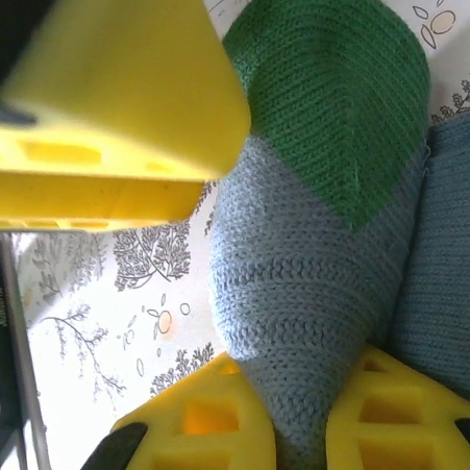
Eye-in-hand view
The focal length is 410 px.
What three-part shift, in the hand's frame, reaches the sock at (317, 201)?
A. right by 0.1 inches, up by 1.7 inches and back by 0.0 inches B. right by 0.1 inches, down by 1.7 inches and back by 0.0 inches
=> A. right by 0.1 inches, up by 1.7 inches and back by 0.0 inches
